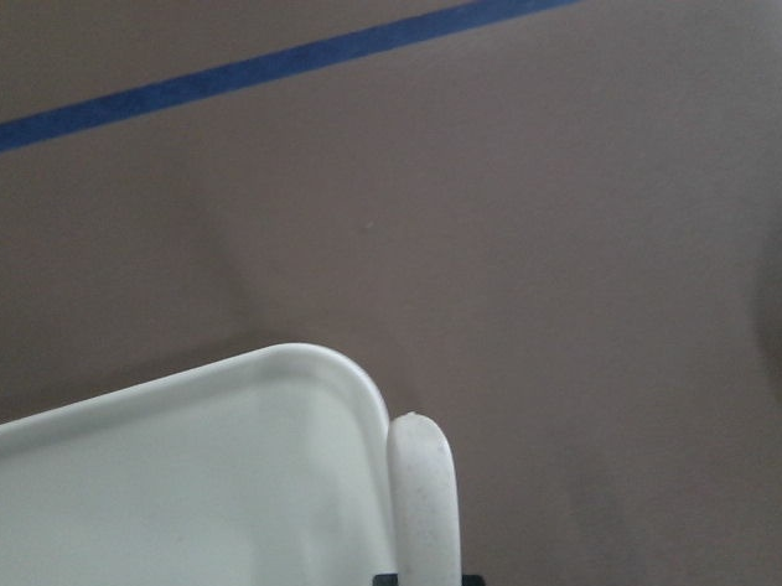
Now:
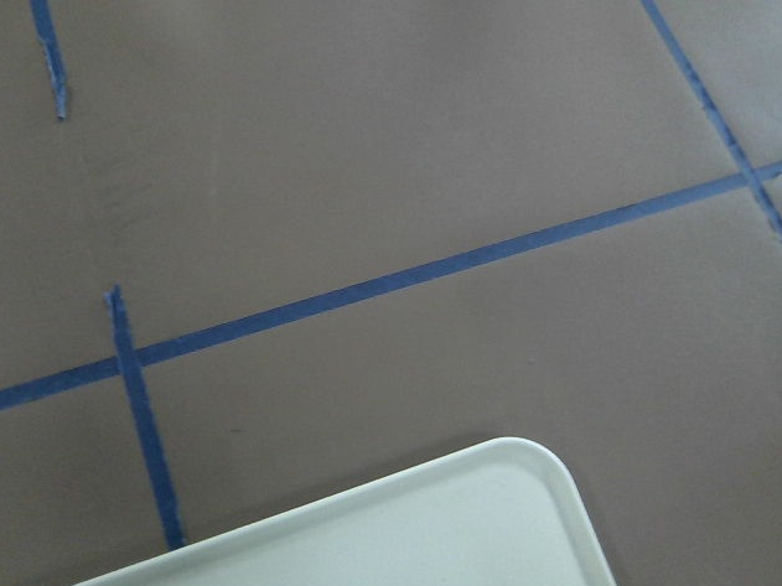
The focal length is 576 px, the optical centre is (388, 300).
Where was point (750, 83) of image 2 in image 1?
out of view
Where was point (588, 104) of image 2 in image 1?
out of view
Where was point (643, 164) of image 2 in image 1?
out of view
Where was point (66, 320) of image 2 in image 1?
out of view
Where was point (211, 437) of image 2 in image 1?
out of view
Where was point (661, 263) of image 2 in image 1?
[495, 147]
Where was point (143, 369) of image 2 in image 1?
out of view
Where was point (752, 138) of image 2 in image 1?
out of view
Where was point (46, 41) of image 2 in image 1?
out of view
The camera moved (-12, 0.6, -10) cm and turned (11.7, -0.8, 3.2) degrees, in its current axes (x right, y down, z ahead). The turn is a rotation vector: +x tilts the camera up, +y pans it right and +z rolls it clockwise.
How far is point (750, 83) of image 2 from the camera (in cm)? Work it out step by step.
In image 1: out of view, so can't triangulate
Depth by eye ≈ 40.2 cm
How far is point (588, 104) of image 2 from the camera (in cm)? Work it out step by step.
In image 1: out of view, so can't triangulate
Depth by eye ≈ 37.8 cm
